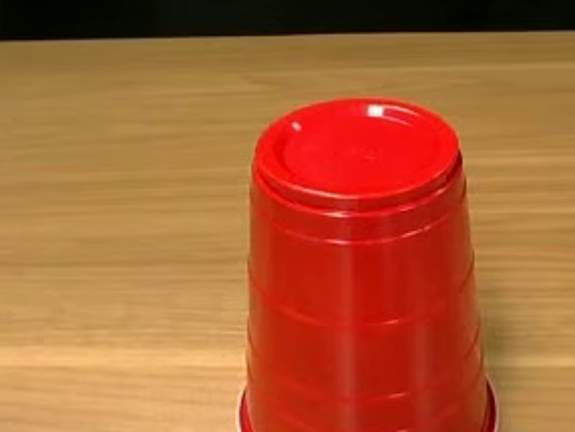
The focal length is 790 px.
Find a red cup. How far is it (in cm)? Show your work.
Position in the image: (366, 402)
Endpoints: (250, 308), (475, 308)
Span in the image = 475 - 250 = 225 px
Actual span ~ 7.0 cm
Depth = focal length * actual span / span in the image = 790 * 7.0 / 225 = 24.6 cm
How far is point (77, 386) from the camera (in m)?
0.31
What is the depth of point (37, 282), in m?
0.37
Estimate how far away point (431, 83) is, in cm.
53.1
